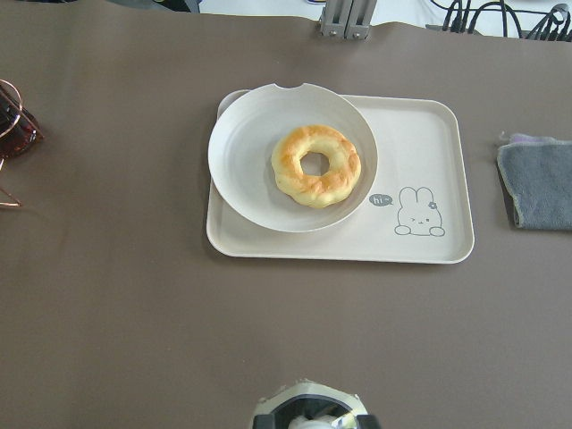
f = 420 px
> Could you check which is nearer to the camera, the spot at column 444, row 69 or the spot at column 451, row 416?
spot at column 451, row 416
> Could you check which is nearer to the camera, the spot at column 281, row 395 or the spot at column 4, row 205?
spot at column 281, row 395
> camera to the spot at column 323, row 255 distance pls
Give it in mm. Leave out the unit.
472
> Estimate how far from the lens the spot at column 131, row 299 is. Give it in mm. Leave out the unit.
443
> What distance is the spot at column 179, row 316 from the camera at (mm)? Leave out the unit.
440
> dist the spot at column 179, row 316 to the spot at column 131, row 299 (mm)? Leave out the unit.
54
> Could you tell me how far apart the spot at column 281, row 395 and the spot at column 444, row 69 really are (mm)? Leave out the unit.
530
